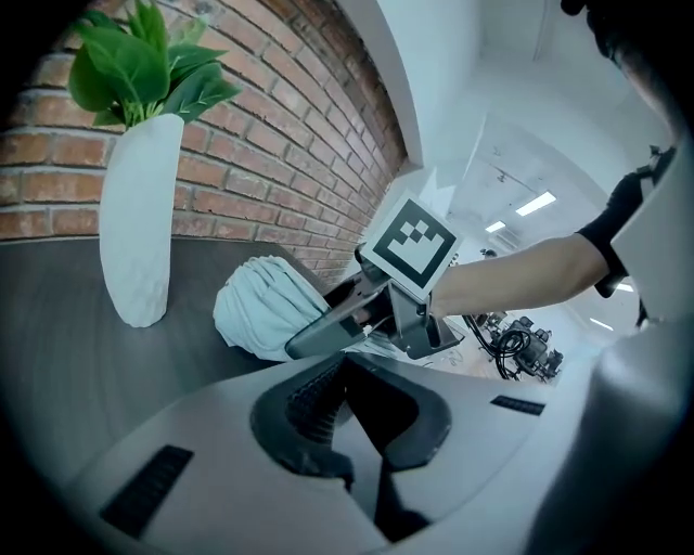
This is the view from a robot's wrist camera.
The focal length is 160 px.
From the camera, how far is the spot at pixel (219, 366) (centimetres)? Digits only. 13.2
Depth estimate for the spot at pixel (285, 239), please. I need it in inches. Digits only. 20.9
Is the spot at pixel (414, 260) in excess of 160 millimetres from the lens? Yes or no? No
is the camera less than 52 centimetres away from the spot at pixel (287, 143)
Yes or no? Yes
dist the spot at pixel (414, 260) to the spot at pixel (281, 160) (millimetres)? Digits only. 431
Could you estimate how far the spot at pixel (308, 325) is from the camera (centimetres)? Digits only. 14.9
